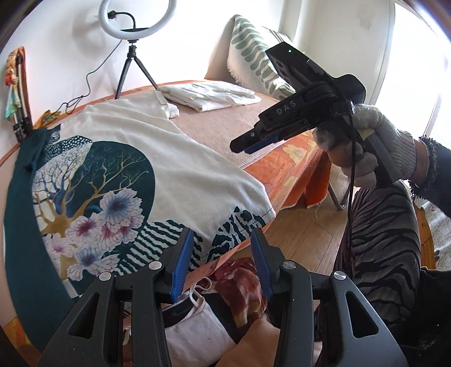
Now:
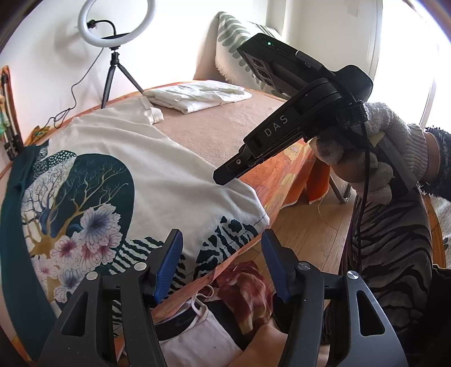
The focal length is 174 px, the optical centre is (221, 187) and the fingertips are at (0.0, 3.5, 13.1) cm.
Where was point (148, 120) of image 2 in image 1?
[165, 115]
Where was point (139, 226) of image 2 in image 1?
[161, 210]
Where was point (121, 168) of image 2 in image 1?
[140, 157]
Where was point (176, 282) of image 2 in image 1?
[191, 263]
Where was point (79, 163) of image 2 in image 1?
[95, 149]
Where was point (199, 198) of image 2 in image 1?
[216, 189]
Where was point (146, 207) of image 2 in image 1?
[166, 194]
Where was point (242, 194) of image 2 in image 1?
[253, 188]
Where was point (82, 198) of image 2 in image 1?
[101, 182]
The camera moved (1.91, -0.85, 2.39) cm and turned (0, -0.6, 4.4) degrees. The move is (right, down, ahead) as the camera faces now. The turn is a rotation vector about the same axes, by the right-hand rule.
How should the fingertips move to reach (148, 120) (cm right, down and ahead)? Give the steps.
Same point in image 1: (165, 115)
Lens distortion: too large to triangulate
Depth ≈ 29.4 cm
Right of the camera ≈ -13.9 cm
Down from the camera ≈ -12.6 cm
Offset = (right, down, depth) − fingertips = (-13.9, -12.6, 29.4) − (0.0, 3.5, 13.1) = (-13.9, -16.1, 16.3) cm
If I closed now, would that point be between the fingertips? no
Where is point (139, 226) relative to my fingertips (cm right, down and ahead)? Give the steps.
Same point in image 1: (161, 210)
Lens distortion: too large to triangulate
Depth ≈ 15.0 cm
Right of the camera ≈ -7.8 cm
Down from the camera ≈ 3.8 cm
Offset = (right, down, depth) − fingertips = (-7.8, 3.8, 15.0) − (0.0, 3.5, 13.1) = (-7.8, 0.3, 1.9) cm
If I closed now, would that point be between the fingertips? no
